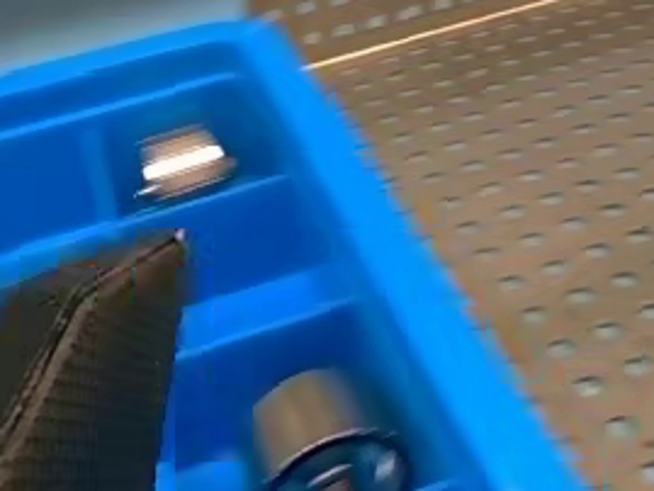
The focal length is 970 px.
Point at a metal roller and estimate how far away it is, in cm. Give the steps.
Position in the image: (329, 463)
Edge pixels: (257, 472), (377, 423)
Size in pixels = sqrt((377 - 257)^2 + (472 - 423)^2) = 130 px
Actual size: about 2.7 cm
Distance from the camera = focal length * actual size / size in pixels = 970 * 2.7 / 130 = 20.1 cm
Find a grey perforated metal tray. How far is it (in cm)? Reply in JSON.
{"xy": [611, 100], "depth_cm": 36.7}
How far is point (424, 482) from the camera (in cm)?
20.8
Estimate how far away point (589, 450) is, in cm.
23.3
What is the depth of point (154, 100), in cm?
28.6
